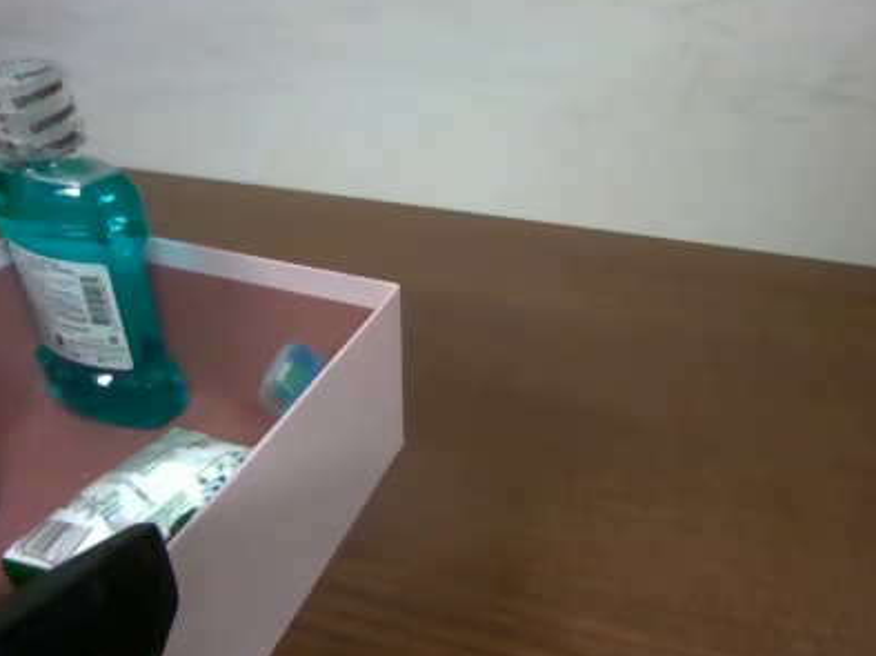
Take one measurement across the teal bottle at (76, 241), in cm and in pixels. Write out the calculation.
Real span ≈ 17.6 cm
Endpoints: (12, 61), (142, 428)
Span in pixels = √((142 − 12)² + (428 − 61)²) = 389 px
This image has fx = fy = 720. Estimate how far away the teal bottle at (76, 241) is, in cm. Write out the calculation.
Depth = focal length × real span ÷ span in pixels = 720 × 17.6 ÷ 389 = 32.6 cm
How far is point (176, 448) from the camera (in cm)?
30.7
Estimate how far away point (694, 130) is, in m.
0.570
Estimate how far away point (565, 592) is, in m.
0.297
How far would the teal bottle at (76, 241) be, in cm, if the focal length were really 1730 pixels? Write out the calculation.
Depth = focal length × real span ÷ span in pixels = 1730 × 17.6 ÷ 389 = 78.3 cm
